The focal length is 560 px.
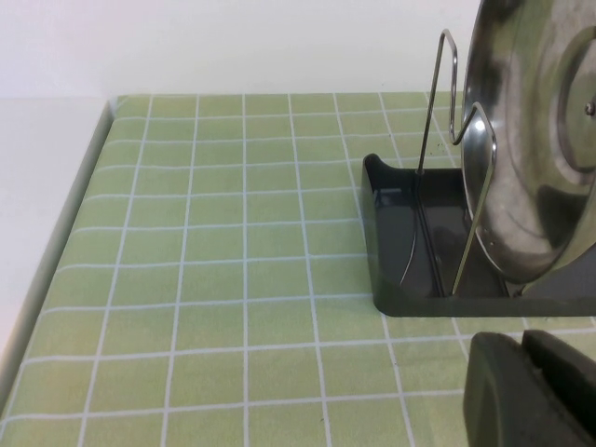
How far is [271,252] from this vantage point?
44.5 centimetres

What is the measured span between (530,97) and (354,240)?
0.543 feet

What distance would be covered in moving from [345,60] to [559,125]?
26.4cm

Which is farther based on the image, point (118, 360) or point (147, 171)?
point (147, 171)

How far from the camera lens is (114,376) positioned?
0.37 m

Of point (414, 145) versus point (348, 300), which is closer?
point (348, 300)

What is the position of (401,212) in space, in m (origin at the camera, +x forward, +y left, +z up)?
(0.479, -0.091, 0.016)

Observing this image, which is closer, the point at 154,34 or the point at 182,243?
the point at 182,243

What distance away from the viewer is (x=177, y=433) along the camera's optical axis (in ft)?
1.11

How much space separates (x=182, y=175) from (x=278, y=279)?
6.14 inches

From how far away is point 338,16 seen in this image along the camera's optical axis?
555mm

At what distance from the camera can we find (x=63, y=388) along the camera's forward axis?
14.17 inches

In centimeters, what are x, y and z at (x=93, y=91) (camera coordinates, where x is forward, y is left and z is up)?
(61.2, 21.7, 15.1)

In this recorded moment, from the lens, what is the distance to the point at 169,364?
372 mm

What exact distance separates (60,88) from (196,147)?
0.600 feet

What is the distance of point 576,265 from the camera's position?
43.4 centimetres

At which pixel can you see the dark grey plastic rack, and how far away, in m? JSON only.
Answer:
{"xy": [419, 270], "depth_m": 0.431}

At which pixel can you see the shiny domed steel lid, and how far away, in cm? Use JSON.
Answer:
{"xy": [540, 158], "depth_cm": 39.4}

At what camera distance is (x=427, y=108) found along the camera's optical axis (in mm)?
588
